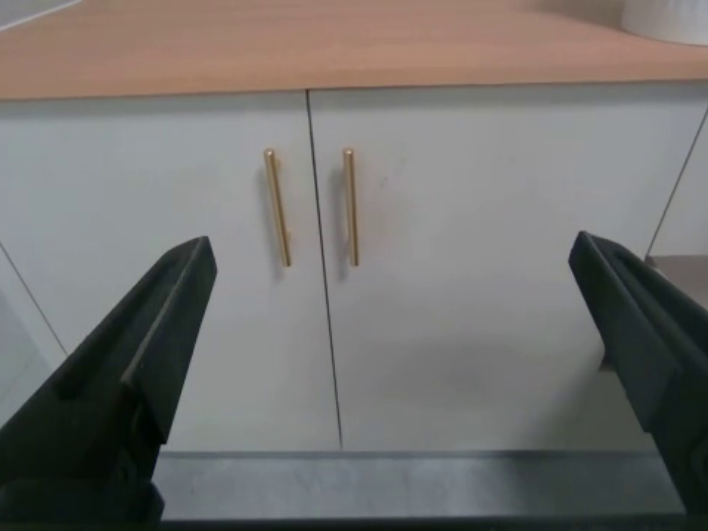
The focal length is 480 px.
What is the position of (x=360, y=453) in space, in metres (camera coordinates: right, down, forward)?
(0.014, 0.378, 0.957)

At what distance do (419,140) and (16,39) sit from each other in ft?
1.704

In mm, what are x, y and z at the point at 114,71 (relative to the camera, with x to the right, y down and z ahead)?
(-230, -186, 463)

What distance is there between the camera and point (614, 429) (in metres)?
0.842

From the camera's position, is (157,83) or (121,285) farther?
(121,285)

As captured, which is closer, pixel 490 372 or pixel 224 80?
pixel 224 80

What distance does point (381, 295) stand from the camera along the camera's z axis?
637mm

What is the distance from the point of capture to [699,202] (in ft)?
1.800

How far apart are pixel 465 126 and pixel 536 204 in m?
0.133

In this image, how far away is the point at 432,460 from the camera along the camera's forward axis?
944mm

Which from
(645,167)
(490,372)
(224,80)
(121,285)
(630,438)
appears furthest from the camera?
(630,438)

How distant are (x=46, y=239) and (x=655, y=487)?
43.43 inches

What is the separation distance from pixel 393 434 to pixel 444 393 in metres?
0.142

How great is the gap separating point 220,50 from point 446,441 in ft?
2.367

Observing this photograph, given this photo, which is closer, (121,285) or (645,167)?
(645,167)

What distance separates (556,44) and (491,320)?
0.352 m

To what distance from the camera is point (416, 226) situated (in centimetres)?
56.9

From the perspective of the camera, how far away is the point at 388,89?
46.7cm

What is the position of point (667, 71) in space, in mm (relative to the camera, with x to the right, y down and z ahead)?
(297, -183, 445)

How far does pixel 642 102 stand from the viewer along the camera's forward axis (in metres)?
0.475

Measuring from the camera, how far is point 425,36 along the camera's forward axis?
540 mm

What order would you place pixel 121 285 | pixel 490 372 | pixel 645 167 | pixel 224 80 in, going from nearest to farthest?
1. pixel 224 80
2. pixel 645 167
3. pixel 121 285
4. pixel 490 372

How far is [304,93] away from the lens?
47.0 centimetres
